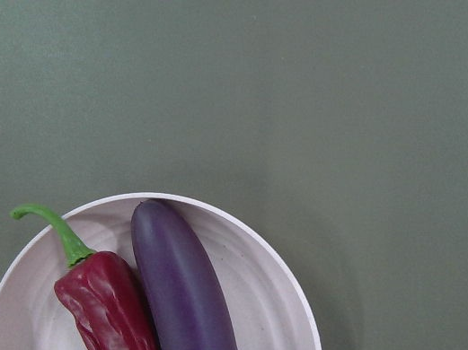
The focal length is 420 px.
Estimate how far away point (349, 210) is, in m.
0.250
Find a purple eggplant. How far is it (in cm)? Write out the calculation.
Position in the image: (185, 300)
Edges: (155, 324), (227, 308)
Apparent size = √((227 − 155)² + (324 − 308)²) = 74 px
Real size ≈ 3.8 cm
Distance = focal length × real size / apparent size = 420 × 3.8 / 74 = 21.6 cm
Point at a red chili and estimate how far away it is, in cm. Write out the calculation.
Position in the image: (100, 291)
Edges: (76, 325), (143, 295)
Apparent size = √((143 − 76)² + (325 − 295)²) = 73 px
Real size ≈ 3.8 cm
Distance = focal length × real size / apparent size = 420 × 3.8 / 73 = 21.9 cm
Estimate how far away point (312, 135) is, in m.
0.255
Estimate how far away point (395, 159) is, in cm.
24.8
